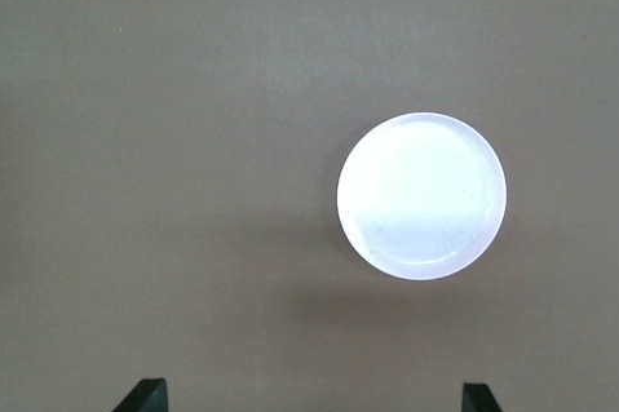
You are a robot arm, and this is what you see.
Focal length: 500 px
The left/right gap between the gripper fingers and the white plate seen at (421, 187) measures 9cm right.
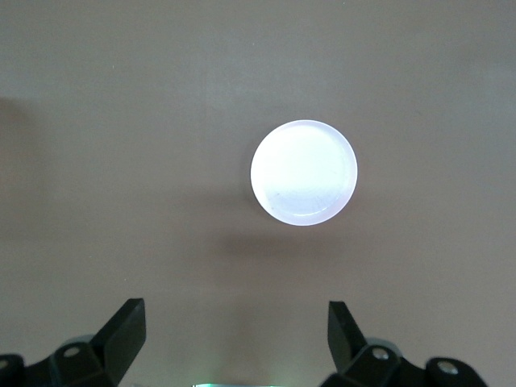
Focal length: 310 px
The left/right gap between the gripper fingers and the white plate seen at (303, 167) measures 9cm right.
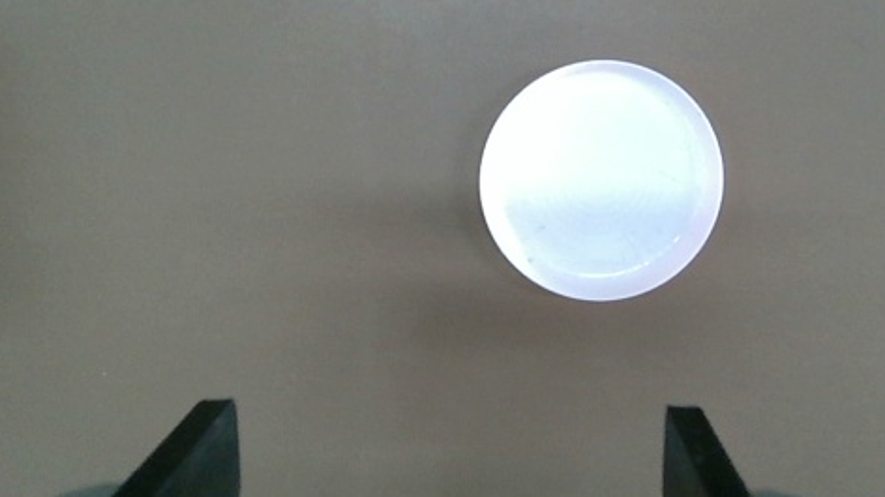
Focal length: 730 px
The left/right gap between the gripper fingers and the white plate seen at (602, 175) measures 9cm right.
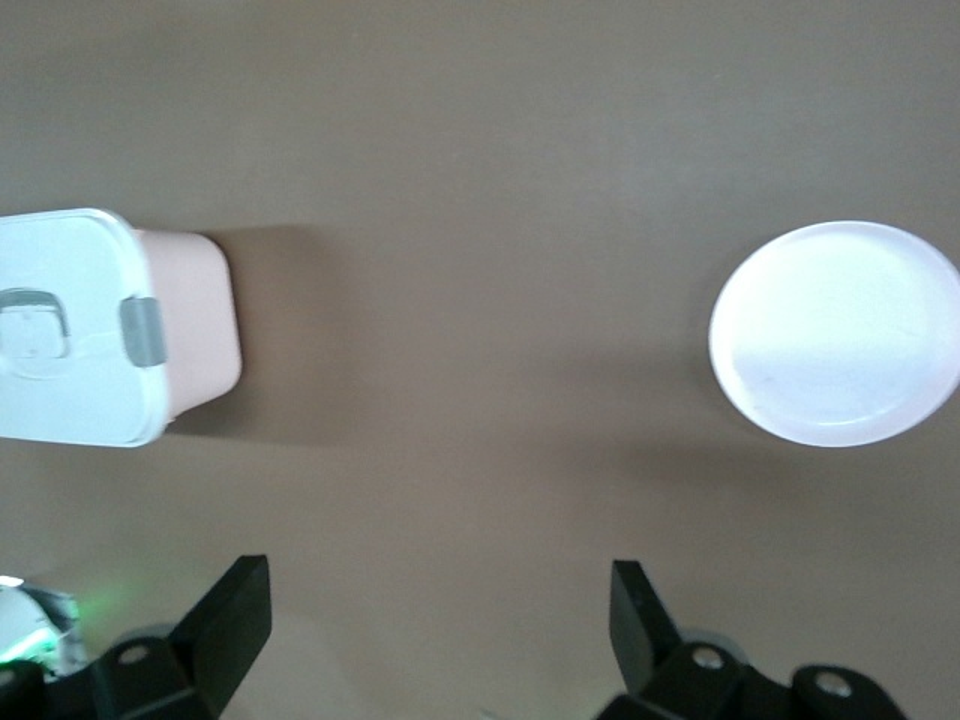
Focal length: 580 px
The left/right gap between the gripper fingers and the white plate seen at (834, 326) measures 30cm right.
